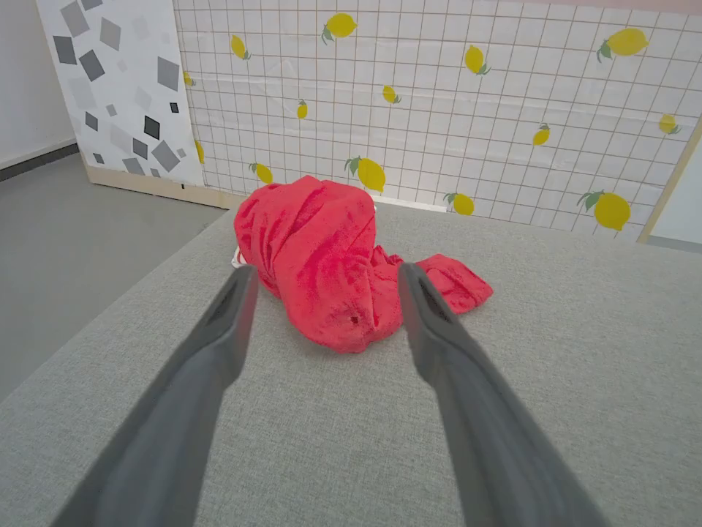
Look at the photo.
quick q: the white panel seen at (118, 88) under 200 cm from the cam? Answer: yes
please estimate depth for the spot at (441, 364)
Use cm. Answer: Maybe 8.1 cm.
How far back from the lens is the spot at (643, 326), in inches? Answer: I'd estimate 12.2 in.
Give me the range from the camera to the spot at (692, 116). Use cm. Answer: 75.5 cm, roughly.
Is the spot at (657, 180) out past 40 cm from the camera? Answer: yes
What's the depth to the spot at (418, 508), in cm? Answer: The spot at (418, 508) sits about 19.4 cm away.
